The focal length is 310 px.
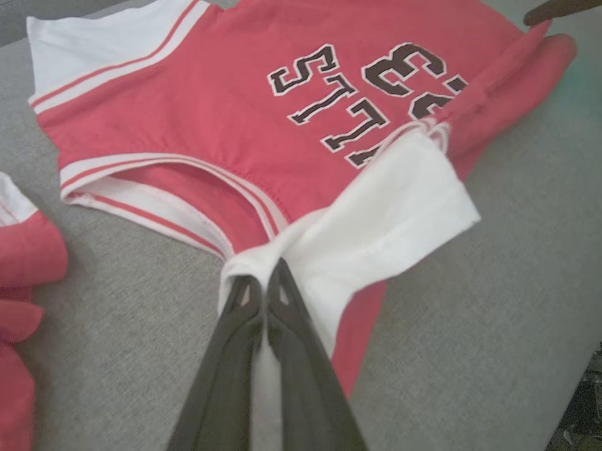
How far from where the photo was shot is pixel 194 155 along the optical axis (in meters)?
0.178

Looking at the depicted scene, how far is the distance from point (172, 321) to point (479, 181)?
0.219 meters

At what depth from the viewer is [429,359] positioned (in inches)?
6.62

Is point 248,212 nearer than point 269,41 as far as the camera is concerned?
Yes

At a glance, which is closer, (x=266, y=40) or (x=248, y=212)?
(x=248, y=212)

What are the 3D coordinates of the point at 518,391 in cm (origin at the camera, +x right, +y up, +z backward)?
(12.5, -9.6, -18.2)

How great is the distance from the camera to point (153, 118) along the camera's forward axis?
0.189 metres

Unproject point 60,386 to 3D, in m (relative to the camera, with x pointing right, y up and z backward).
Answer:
(-0.105, -0.071, -0.117)

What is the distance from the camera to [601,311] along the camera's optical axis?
9.03 inches

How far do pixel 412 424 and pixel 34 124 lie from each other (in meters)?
0.281

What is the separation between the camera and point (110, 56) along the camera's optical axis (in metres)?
0.217

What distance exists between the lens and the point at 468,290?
191mm

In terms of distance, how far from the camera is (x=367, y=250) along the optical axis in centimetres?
12.1

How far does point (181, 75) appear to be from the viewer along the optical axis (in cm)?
21.3

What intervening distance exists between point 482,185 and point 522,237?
43mm

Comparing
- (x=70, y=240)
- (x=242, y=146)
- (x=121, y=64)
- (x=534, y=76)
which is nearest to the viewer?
(x=70, y=240)

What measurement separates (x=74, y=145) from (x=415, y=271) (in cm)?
21.3

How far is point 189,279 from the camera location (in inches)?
5.95

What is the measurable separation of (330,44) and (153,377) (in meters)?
0.263

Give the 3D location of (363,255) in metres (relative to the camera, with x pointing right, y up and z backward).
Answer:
(0.023, -0.012, -0.120)

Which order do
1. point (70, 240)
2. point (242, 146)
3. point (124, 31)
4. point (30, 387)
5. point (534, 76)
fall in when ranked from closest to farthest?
point (30, 387) < point (70, 240) < point (242, 146) < point (124, 31) < point (534, 76)

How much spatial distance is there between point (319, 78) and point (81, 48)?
184mm

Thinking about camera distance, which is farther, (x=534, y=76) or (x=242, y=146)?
(x=534, y=76)
